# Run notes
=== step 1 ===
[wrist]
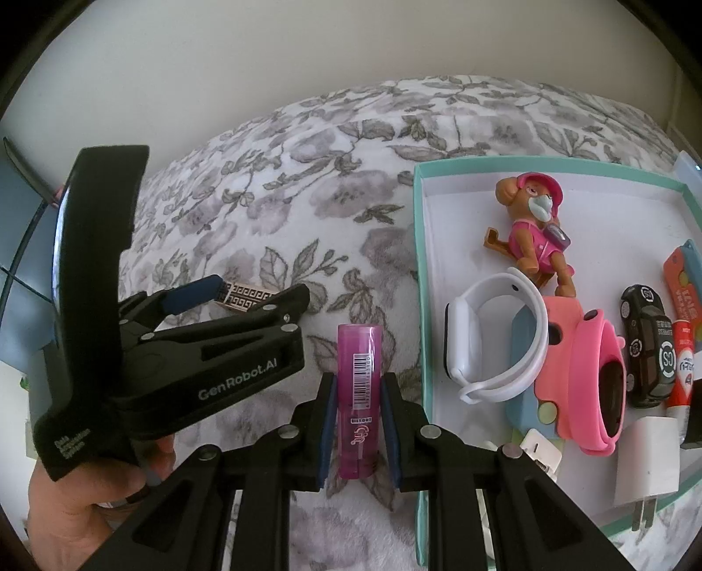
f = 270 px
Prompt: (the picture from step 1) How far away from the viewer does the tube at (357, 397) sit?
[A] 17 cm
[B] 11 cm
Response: [B]

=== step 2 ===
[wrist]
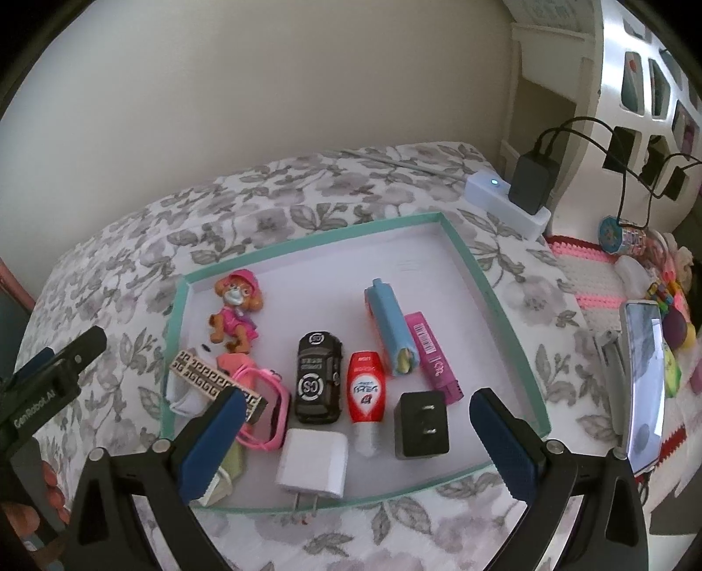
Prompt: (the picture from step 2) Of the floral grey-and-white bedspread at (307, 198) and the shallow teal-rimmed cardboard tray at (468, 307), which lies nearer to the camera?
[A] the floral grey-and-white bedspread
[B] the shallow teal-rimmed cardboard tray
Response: [B]

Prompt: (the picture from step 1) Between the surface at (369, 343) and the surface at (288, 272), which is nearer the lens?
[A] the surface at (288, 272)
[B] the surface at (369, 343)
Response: [B]

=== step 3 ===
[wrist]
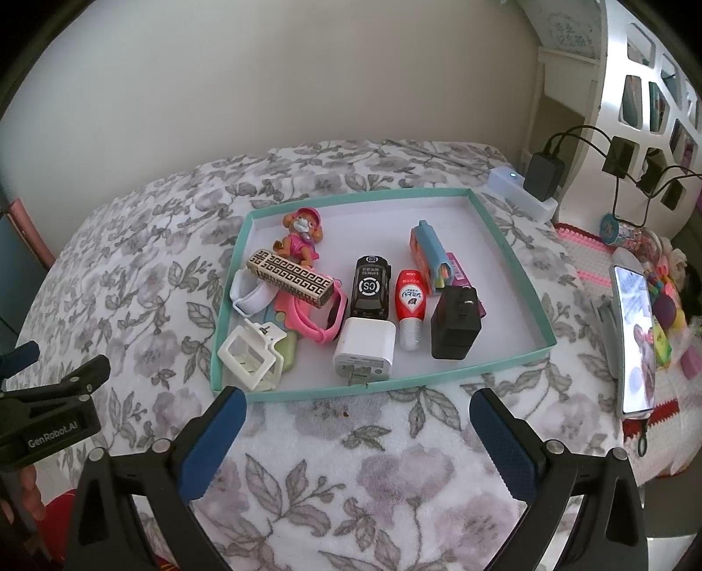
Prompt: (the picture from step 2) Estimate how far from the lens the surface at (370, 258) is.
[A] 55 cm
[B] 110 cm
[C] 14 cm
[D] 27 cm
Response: [D]

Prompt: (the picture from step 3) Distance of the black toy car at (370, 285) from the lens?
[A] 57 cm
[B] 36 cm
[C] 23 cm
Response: [C]

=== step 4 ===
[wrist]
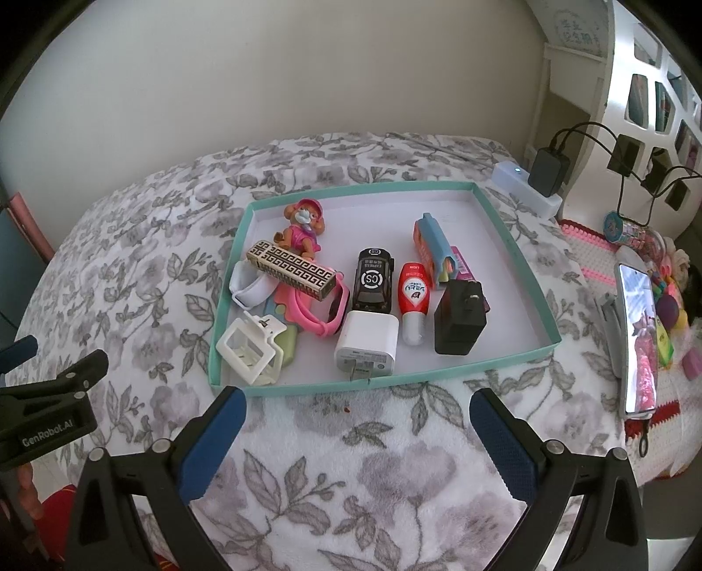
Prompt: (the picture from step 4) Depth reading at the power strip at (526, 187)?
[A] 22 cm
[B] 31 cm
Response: [B]

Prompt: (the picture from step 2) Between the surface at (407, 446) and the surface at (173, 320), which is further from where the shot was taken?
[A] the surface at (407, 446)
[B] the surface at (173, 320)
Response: [B]

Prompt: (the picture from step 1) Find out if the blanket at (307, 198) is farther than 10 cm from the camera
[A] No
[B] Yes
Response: [B]

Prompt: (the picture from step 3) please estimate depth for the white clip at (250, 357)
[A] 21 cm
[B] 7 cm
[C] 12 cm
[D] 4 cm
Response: [A]

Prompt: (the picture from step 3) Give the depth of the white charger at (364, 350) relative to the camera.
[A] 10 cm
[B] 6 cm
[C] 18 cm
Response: [C]

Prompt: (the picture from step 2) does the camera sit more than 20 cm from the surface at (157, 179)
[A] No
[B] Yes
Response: [B]

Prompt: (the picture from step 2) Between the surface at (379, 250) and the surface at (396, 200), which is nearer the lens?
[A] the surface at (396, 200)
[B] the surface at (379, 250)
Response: [B]

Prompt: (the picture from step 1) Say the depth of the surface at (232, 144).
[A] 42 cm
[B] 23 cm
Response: [A]

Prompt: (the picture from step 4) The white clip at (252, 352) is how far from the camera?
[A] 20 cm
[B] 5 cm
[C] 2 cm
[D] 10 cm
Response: [A]

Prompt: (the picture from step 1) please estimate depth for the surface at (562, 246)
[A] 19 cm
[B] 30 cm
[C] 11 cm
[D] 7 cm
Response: [C]

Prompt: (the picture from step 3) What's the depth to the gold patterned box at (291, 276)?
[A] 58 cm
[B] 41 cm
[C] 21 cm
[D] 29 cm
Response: [C]

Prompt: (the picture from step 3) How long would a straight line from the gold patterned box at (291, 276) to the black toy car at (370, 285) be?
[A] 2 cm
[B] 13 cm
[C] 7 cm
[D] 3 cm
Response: [C]

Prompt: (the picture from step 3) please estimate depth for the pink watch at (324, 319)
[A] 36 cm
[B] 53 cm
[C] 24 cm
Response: [C]

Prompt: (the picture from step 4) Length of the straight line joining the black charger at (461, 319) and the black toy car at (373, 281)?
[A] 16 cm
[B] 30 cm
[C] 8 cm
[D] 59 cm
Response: [C]

